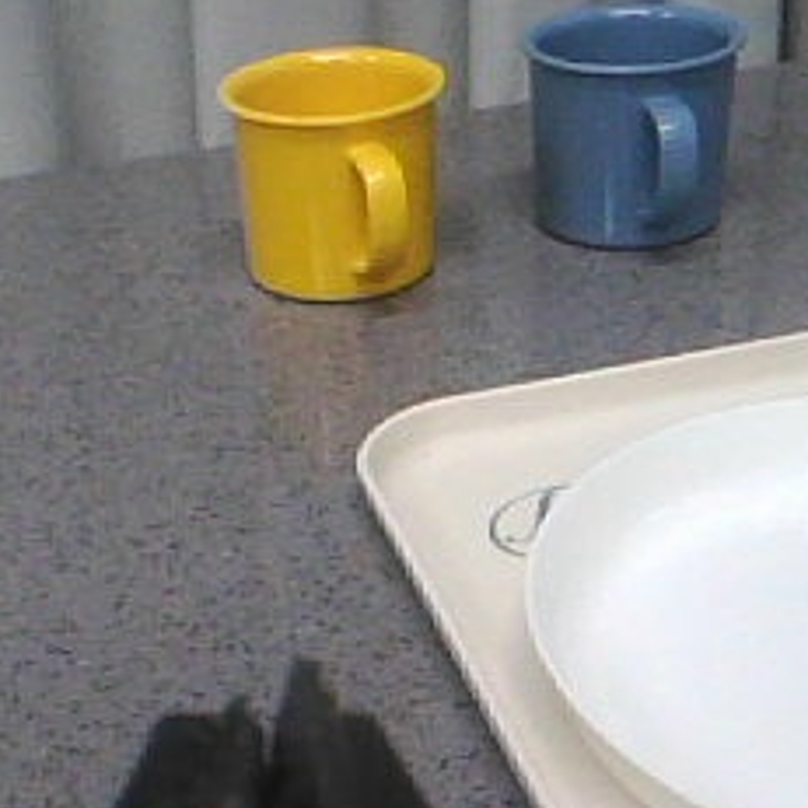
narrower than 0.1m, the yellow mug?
Yes
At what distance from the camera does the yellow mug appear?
0.559m
